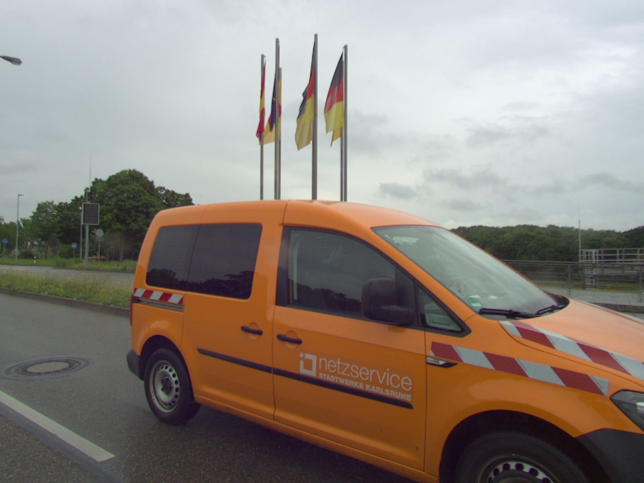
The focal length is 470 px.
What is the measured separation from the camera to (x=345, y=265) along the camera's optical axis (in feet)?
14.9

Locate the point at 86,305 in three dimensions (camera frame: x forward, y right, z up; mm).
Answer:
(9876, -5157, -1377)

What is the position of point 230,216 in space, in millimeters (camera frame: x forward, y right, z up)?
(3911, -775, 203)

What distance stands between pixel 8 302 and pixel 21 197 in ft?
179

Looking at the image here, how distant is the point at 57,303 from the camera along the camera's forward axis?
34.5 ft

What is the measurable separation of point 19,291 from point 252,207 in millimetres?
10862

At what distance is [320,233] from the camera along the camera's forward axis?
4.70 metres

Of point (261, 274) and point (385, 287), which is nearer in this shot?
point (385, 287)

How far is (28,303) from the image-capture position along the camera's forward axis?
34.9 ft

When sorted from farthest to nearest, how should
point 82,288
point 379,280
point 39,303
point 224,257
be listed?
1. point 82,288
2. point 39,303
3. point 379,280
4. point 224,257

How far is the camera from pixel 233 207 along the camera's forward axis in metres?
4.26

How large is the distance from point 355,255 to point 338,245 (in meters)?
0.18

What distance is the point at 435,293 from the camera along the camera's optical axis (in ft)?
13.1

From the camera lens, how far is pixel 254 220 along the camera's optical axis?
3.98 meters

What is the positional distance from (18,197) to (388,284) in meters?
64.8

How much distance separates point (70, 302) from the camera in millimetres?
10323

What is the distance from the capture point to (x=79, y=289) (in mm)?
11491

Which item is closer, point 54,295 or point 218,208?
point 218,208

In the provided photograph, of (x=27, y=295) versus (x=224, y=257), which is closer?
(x=224, y=257)

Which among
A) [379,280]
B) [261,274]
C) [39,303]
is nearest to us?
[379,280]

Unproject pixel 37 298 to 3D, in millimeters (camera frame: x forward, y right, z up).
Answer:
(11345, -7250, -1426)

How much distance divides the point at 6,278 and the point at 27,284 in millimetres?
2524

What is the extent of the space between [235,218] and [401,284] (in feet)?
4.84
